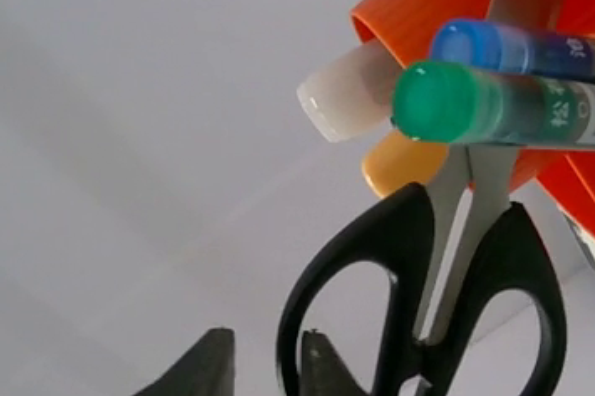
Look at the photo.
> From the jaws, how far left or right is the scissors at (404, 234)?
right 3.2 cm
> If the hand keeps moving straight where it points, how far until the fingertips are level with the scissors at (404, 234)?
~2.3 cm
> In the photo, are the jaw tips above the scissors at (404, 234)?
no
